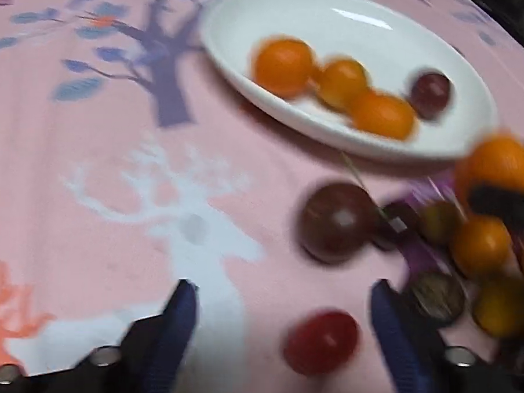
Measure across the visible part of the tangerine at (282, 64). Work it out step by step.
Actual size: about 3.8 cm
Endpoints: (258, 52), (310, 79)
Apparent size = sqrt((310 - 258)^2 + (79 - 52)^2) = 59 px
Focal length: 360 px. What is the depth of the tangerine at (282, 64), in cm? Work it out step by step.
Depth = focal length * actual size / apparent size = 360 * 3.8 / 59 = 23.2 cm
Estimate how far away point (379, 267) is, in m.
0.186
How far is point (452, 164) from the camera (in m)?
0.247
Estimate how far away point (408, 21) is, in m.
0.341
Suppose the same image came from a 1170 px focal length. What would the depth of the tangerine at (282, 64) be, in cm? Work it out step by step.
Depth = focal length * actual size / apparent size = 1170 * 3.8 / 59 = 75.4 cm
